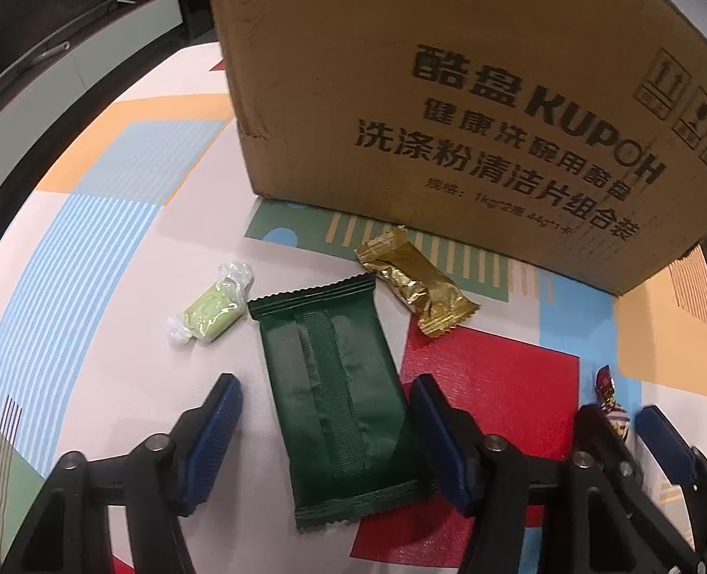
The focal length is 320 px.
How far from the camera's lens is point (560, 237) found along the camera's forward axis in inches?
5.10

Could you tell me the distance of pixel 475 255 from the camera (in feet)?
0.513

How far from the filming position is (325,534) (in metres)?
0.095

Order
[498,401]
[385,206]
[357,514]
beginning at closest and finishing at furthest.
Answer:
1. [357,514]
2. [498,401]
3. [385,206]

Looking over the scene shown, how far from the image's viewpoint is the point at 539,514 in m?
0.100

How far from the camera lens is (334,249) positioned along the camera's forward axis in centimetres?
15.2

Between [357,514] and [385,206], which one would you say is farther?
[385,206]

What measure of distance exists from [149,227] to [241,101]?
3.68 inches

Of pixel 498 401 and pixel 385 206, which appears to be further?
pixel 385 206

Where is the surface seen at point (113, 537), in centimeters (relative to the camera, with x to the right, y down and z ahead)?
(-10.2, 11.0, 7.8)

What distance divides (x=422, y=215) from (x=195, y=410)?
0.406 feet

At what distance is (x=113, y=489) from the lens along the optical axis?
0.053m

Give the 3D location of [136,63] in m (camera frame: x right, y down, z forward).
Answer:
(-0.877, -0.961, 0.871)

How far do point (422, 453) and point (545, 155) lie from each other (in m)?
0.117

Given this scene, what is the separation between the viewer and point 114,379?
0.113 m

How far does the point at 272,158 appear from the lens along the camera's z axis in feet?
0.433

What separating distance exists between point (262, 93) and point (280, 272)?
7.9 centimetres

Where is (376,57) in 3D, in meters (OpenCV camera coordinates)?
(0.008, -0.070, 0.081)

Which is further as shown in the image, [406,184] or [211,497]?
[406,184]

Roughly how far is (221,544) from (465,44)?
19.0 cm

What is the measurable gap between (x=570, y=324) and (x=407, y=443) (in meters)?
0.111

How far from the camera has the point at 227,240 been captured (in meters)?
0.151

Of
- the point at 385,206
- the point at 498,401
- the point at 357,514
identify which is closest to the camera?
the point at 357,514
